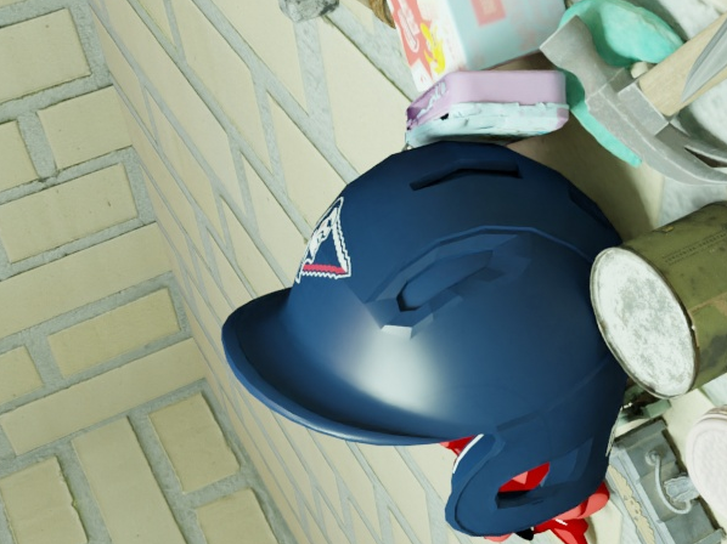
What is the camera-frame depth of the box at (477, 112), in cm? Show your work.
Opposite edges: (406, 111), (566, 99)
Real size parallel to the image plane: about 10.5 cm
Size in the image = sqrt((566 - 406)^2 + (111 - 99)^2) = 160 px
Focal length: about 1120 px
Distance from the camera = focal length * real size / size in the image = 1120 * 10.5 / 160 = 73.5 cm
